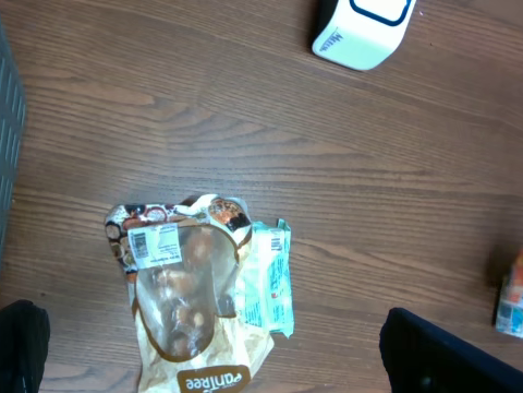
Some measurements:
What's the depth to the teal packet at (262,289)?
Answer: 373 millimetres from the camera.
How wide is the white barcode label at (153,240) from the gripper's point of view?
Answer: 47 millimetres wide.
What's the end-to-end length of the teal packet at (262,289)?
Answer: 109 millimetres, roughly.
distance from camera to the white barcode label at (153,240)?
Answer: 341 millimetres.
